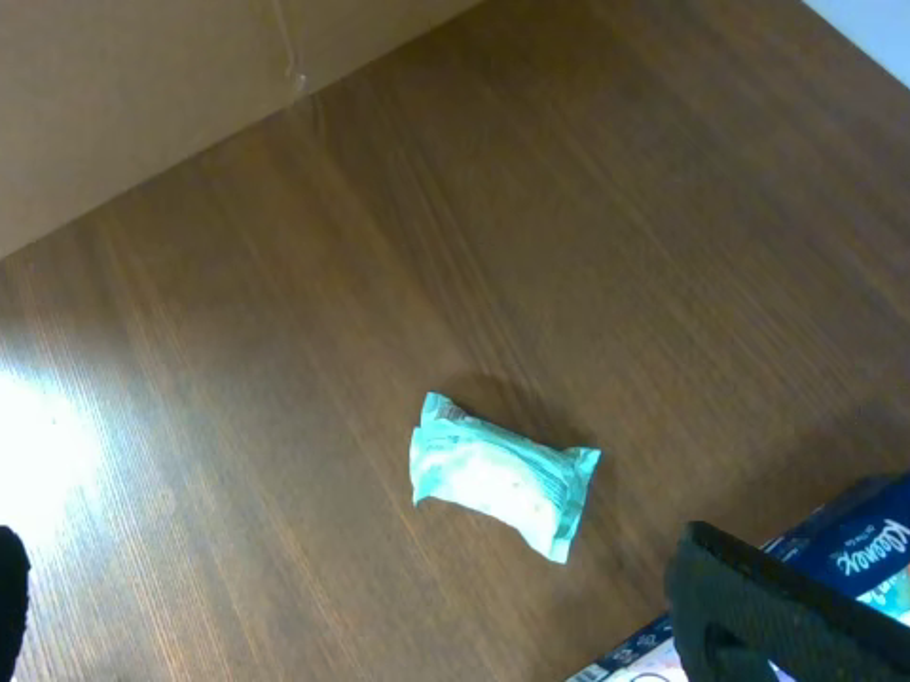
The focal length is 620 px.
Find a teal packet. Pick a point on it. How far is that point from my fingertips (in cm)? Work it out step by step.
Where the fingertips would meet: at (365, 560), depth: about 9.5 cm
Teal packet: at (480, 466), depth: about 39.1 cm
Ahead = object depth - fingertip depth = 39.1 - 9.5 = 29.6 cm
Right of the fingertips: about 7.0 cm
Down from the fingertips: about 4.5 cm
Total distance = sqrt(ahead^2 + right^2 + down^2) = sqrt(29.6^2 + 7.0^2 + 4.5^2) = 30.7 cm
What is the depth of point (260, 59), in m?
0.492
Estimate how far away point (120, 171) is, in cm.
51.5
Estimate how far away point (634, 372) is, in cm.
43.9
